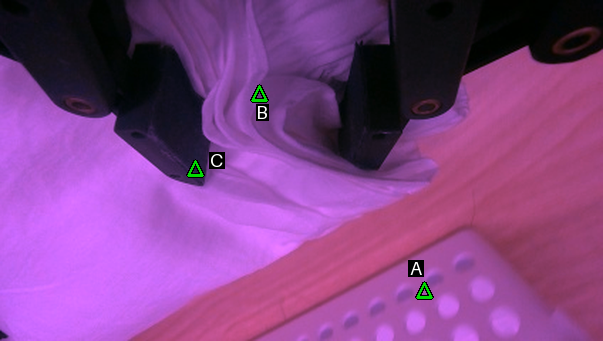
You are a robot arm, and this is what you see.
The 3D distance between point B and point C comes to 3 cm.
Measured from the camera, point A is 14 cm away.
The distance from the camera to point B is 9 cm.
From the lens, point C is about 10 cm away.
